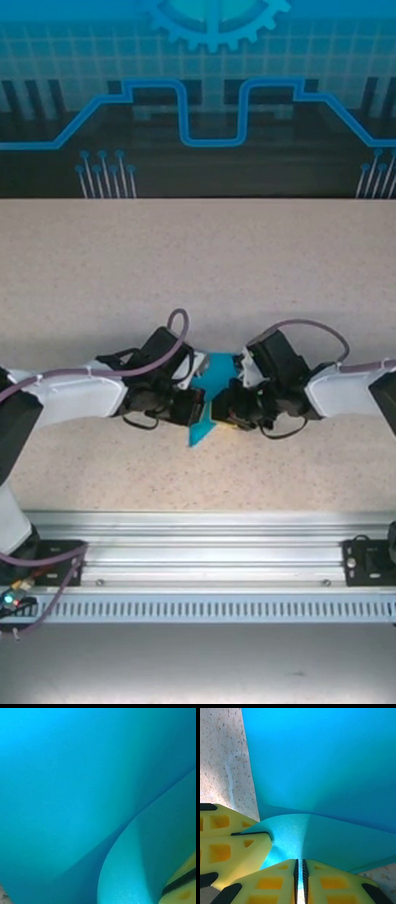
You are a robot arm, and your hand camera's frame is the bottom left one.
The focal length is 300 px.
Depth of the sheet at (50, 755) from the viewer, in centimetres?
9.0 centimetres
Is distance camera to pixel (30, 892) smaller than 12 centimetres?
Yep
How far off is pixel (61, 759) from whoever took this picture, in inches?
3.6 inches
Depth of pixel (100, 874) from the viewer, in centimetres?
9.6 centimetres
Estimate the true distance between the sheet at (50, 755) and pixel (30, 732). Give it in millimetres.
9 millimetres
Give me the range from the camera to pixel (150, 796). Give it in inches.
4.0 inches
